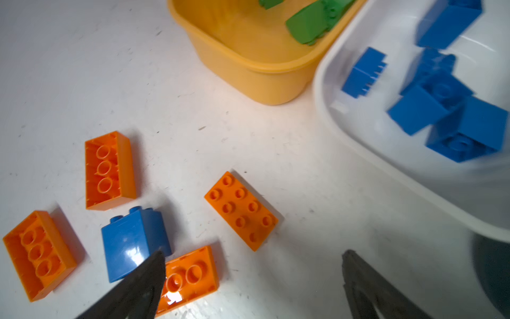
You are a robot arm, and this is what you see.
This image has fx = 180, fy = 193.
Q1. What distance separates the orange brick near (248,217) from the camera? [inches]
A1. 6.1 inches

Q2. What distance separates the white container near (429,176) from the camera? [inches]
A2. 6.4 inches

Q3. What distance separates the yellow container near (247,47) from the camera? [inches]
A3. 8.9 inches

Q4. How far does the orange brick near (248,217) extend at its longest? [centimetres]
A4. 6.3 centimetres

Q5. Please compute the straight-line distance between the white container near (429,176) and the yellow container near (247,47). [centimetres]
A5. 23.3 centimetres

